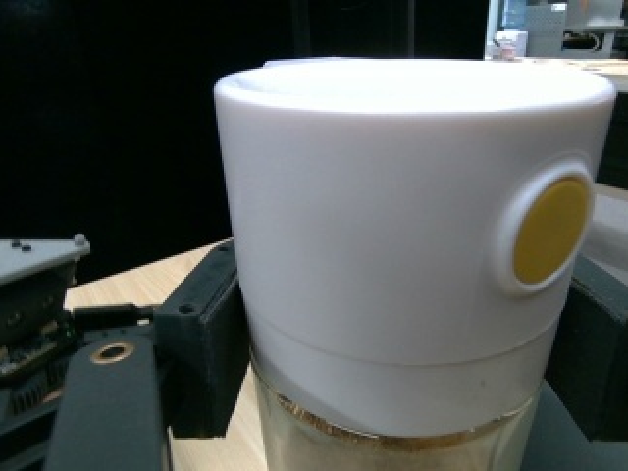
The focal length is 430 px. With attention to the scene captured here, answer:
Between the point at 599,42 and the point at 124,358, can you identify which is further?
the point at 599,42

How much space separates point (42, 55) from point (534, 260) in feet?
4.46

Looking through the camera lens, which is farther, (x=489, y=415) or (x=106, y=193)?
(x=106, y=193)

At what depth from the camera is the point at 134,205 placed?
138.1 centimetres

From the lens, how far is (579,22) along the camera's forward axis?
4542 mm

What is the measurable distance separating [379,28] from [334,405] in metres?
1.59

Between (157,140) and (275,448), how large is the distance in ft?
4.55

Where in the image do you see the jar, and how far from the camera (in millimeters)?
[395, 197], 48 millimeters

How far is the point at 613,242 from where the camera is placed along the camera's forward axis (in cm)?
182.6

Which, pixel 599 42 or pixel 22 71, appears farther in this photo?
pixel 599 42

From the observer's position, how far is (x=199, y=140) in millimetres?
1411

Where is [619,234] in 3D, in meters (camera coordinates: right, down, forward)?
(1.433, -0.005, 1.883)

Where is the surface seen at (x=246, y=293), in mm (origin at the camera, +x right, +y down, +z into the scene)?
(-11, 10, 72)

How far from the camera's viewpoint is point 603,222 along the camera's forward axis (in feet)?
6.58

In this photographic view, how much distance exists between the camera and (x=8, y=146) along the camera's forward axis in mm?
1157

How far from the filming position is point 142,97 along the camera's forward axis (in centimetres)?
128.0

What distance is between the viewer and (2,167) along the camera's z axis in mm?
1169

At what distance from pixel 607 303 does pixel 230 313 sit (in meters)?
0.07
